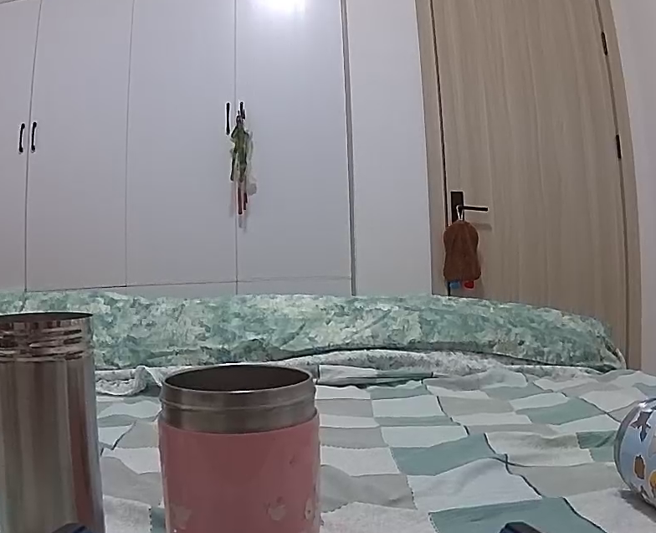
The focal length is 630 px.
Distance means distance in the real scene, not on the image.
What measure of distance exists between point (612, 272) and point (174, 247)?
1747 mm

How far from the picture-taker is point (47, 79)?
2.319 meters

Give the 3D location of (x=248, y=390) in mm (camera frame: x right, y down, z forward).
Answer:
(-36, 56, 279)

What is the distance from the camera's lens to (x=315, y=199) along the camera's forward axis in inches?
92.29

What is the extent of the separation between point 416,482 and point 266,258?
73.79 inches

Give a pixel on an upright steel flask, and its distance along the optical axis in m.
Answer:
[41,439], 0.266 m

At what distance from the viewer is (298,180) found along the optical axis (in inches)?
92.38

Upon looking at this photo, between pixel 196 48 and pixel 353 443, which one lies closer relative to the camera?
pixel 353 443

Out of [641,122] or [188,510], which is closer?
[188,510]

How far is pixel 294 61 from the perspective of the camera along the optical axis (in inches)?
93.72

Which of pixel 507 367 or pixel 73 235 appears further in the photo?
pixel 73 235

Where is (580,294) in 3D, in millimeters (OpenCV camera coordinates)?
(1015, 83, 2386)

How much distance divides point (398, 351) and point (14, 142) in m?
1.950

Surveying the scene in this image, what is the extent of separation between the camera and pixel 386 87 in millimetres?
2398

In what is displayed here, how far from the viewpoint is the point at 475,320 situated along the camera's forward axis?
1183 millimetres

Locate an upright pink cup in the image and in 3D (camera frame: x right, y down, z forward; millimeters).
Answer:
[241,480], at (-39, 97, 272)

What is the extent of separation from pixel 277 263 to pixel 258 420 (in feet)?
6.715

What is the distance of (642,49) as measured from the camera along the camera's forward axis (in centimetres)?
234.7

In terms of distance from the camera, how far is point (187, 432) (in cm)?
27.5
